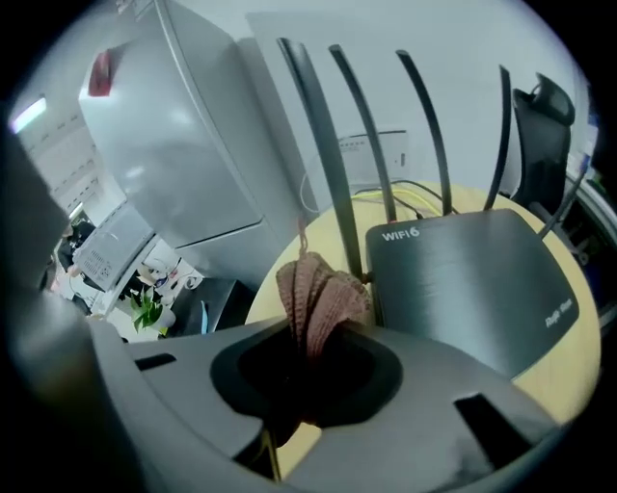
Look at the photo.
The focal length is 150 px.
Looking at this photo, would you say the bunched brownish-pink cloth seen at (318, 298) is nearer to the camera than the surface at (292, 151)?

Yes.

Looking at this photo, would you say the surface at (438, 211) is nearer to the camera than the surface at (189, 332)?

Yes.

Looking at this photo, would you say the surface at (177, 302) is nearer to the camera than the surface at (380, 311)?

No.

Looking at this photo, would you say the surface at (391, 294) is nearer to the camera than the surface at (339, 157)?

No.

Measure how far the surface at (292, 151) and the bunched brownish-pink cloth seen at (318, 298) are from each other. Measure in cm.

79.3 cm.

